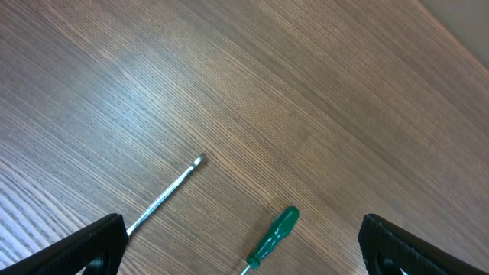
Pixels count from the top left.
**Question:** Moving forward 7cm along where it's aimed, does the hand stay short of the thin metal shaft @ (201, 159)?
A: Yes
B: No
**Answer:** A: Yes

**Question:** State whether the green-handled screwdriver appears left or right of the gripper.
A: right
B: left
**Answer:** A: right

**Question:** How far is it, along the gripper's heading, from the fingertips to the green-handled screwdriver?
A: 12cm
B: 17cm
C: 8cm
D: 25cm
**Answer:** A: 12cm

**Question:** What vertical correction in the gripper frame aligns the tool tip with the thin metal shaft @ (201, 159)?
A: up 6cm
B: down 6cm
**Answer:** B: down 6cm

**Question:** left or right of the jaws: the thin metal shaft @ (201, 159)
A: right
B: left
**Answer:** B: left

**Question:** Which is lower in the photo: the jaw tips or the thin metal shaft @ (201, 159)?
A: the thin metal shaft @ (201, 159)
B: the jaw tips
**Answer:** B: the jaw tips

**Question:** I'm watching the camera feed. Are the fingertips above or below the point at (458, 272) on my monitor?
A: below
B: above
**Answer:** B: above

